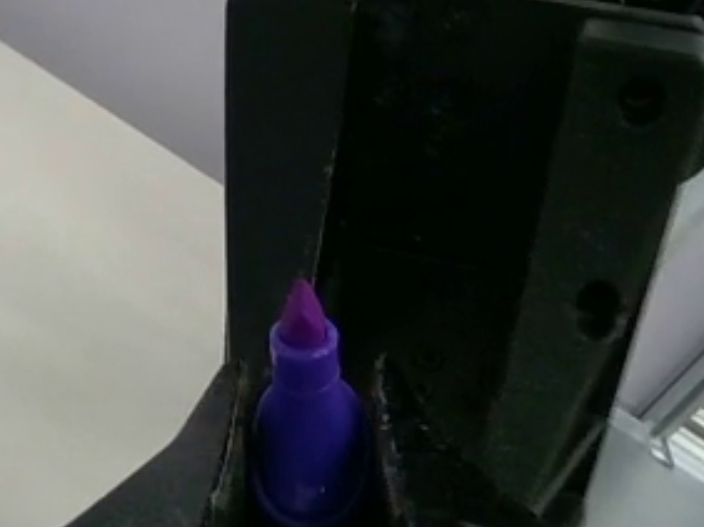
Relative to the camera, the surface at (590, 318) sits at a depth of 16 centimetres.
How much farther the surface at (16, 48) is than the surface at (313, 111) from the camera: 68 centimetres.
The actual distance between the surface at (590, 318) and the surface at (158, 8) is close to 71 centimetres.
